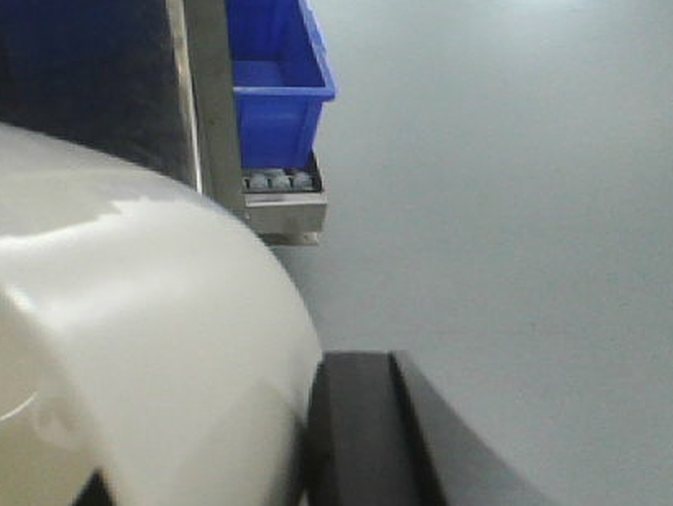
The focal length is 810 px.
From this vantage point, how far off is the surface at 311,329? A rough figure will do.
138 mm

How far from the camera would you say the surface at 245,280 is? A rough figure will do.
117 mm

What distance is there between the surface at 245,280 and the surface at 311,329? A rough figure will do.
24 mm

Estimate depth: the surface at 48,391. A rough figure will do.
166 mm

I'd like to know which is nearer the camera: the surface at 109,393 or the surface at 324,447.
the surface at 109,393

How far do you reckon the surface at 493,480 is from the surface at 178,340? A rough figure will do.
37 mm

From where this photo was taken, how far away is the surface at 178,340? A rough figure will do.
92 mm

